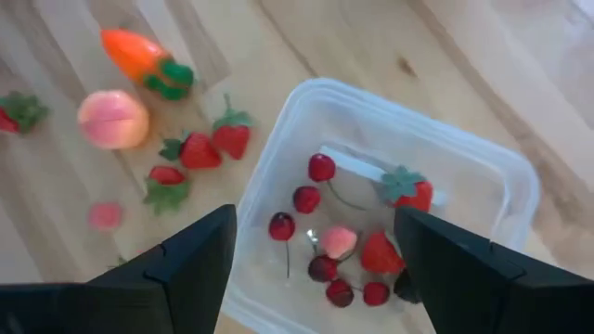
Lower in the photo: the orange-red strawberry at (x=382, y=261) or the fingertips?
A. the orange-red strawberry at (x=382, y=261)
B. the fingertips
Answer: A. the orange-red strawberry at (x=382, y=261)
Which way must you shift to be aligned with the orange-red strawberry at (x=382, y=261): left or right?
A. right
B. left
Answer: A. right
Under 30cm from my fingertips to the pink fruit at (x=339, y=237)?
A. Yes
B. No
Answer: A. Yes
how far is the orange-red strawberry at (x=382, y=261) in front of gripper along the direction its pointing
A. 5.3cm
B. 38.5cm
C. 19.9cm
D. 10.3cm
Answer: D. 10.3cm
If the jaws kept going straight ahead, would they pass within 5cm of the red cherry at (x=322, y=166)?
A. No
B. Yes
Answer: B. Yes
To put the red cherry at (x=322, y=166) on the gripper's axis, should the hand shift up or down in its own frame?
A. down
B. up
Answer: A. down
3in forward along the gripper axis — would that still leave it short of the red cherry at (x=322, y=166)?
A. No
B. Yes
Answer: B. Yes
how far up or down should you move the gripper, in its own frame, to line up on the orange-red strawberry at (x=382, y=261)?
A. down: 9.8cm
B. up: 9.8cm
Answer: A. down: 9.8cm
